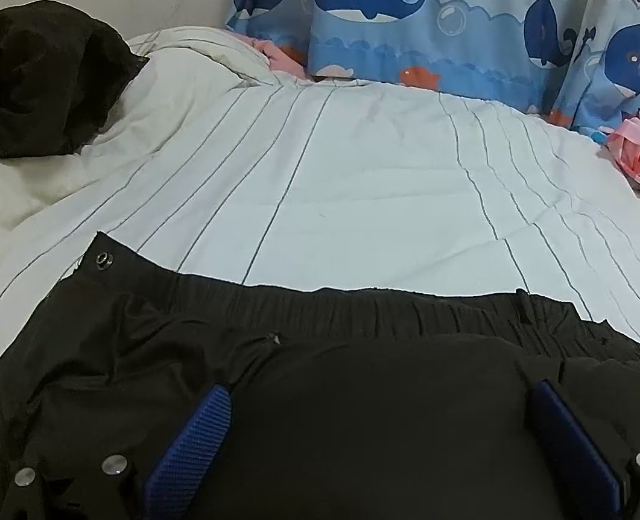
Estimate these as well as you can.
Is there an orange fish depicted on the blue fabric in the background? Yes, there is.
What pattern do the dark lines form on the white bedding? Stripes
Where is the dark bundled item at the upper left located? The dark bundled item is on top of the white bedding.
How far is the whale curtain seen at <379, 0> to the white striped bed seen at <379, 193>? No need to be exact. Tell me briefly. 61 cm or so.
